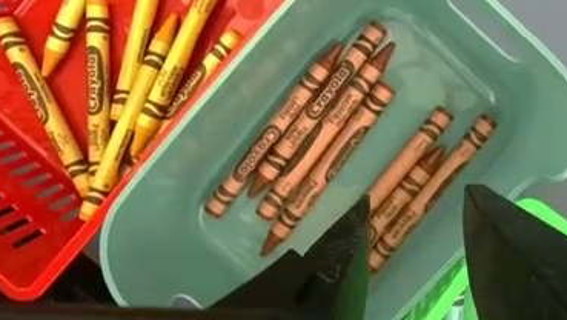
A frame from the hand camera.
**which one is more distant the surface at (475, 142) or the surface at (550, 242)**
The surface at (475, 142)

**which one is more distant the surface at (116, 208) or the surface at (386, 276)**
The surface at (386, 276)

**which one is more distant the surface at (182, 90) or the surface at (527, 114)**
The surface at (182, 90)

**need distance the surface at (475, 142) to the surface at (527, 114)
In millimetres, please.**
About 25 millimeters

**Along the viewing direction, how far away is the surface at (149, 59) in millimetres?**
About 212 millimeters

